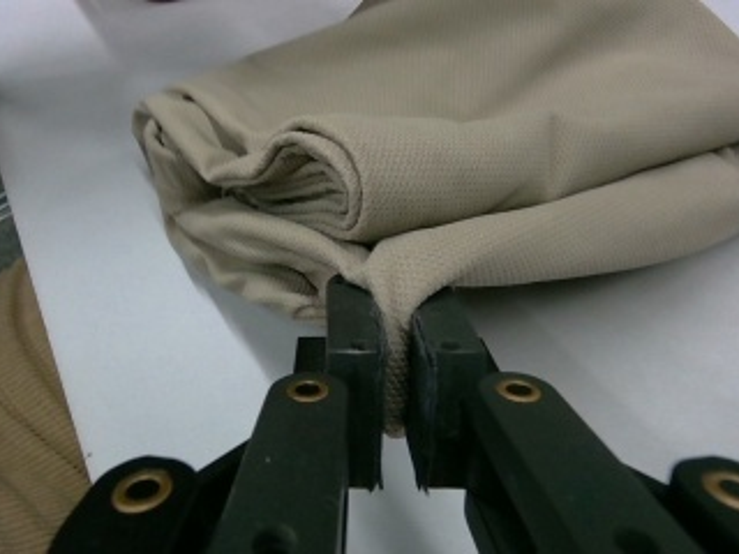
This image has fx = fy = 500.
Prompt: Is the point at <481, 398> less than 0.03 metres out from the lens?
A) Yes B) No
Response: B) No

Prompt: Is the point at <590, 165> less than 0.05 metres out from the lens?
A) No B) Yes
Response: A) No

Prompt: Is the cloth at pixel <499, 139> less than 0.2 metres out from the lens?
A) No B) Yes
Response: B) Yes

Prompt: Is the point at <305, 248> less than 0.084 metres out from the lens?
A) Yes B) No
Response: B) No

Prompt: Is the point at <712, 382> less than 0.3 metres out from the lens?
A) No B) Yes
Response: B) Yes

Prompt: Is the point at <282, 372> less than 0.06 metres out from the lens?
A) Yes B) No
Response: B) No

